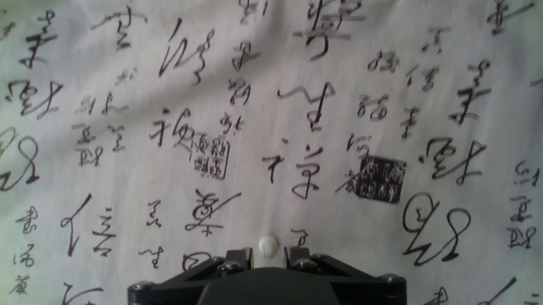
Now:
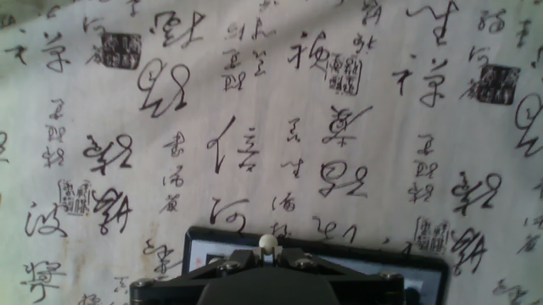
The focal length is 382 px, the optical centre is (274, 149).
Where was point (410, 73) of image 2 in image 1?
[281, 159]
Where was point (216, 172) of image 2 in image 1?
[69, 254]
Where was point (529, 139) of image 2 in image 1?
[421, 245]
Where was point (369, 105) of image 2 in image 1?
[237, 191]
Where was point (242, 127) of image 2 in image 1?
[98, 206]
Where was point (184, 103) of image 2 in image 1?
[36, 177]
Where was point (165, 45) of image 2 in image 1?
[22, 113]
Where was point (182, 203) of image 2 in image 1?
[32, 286]
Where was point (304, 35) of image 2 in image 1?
[165, 111]
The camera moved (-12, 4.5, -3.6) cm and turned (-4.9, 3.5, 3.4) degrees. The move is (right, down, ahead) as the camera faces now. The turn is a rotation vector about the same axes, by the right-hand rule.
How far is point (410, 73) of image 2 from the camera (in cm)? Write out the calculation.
Match in image 1: (281, 159)
Lens distortion: small
Corrected for the turn = (281, 159) rotated by (4.9, -3.5, -3.4) degrees = (257, 127)
Parallax in x = 257 - 410 = -153 px
Pixels from centre = 257 - 274 = -17 px
Depth = (focal length × move right - pixels from centre × move ahead) / parallax = (382 × (-12) - (-17) × (-3.6)) / (-153) = (-4584 - 61.2) / (-153) = -4645.2 / (-153) = 30.4 cm
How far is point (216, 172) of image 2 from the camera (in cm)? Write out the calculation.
Match in image 1: (69, 254)
Lens distortion: small
Corrected for the turn = (69, 254) rotated by (4.9, -3.5, -3.4) degrees = (49, 235)
Parallax in x = 49 - 216 = -167 px
Pixels from centre = 49 - 274 = -225 px
Depth = (focal length × move right - pixels from centre × move ahead) / parallax = (382 × (-12) - (-225) × (-3.6)) / (-167) = (-4584 - 810) / (-167) = -5394 / (-167) = 32.3 cm
